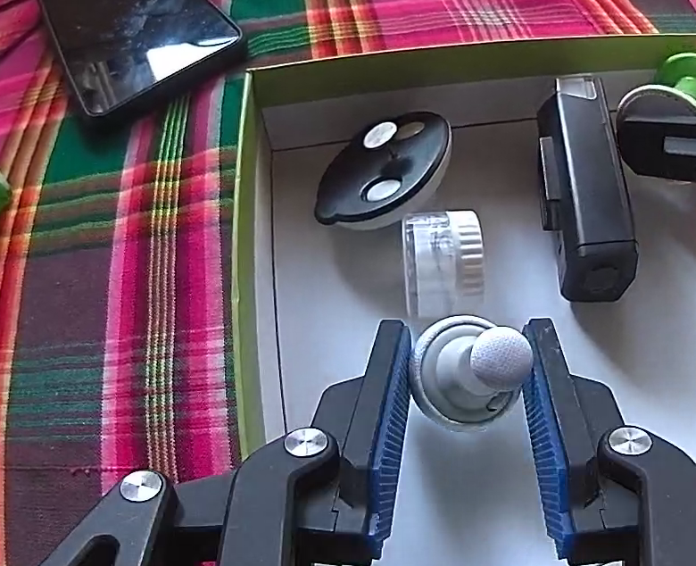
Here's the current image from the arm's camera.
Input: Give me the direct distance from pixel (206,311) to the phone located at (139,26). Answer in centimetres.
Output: 14.6
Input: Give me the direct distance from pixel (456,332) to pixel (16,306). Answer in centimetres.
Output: 14.3
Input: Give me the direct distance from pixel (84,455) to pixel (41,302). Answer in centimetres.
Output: 5.4
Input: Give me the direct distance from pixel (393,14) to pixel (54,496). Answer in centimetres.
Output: 22.0
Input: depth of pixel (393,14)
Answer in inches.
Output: 8.5
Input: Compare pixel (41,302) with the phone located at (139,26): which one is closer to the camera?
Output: pixel (41,302)
